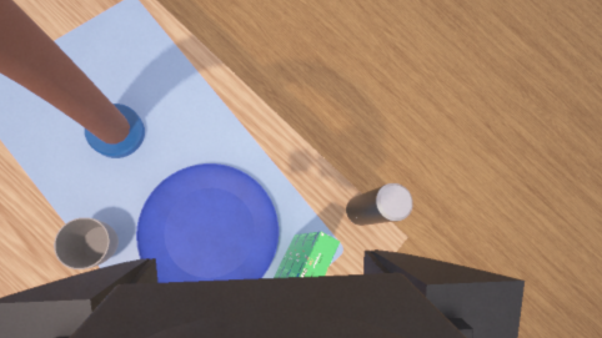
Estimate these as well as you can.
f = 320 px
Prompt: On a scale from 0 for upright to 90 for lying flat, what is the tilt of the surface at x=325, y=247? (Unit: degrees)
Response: ~90 degrees

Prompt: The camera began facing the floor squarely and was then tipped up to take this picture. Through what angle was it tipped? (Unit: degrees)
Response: ~17 degrees

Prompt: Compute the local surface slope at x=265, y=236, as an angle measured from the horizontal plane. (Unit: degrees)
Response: ~22 degrees

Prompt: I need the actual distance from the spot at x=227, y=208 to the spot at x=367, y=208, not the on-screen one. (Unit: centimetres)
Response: ~22.6 cm

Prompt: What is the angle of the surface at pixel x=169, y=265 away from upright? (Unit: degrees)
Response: ~74 degrees

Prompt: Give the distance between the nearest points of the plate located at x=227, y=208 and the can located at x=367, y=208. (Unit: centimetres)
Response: ~12.4 cm

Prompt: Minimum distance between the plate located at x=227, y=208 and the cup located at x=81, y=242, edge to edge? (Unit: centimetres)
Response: ~2.6 cm

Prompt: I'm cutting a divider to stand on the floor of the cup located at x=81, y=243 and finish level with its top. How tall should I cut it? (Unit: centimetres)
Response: ~6.3 cm

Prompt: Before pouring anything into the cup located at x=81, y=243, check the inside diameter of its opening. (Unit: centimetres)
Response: ~6.8 cm

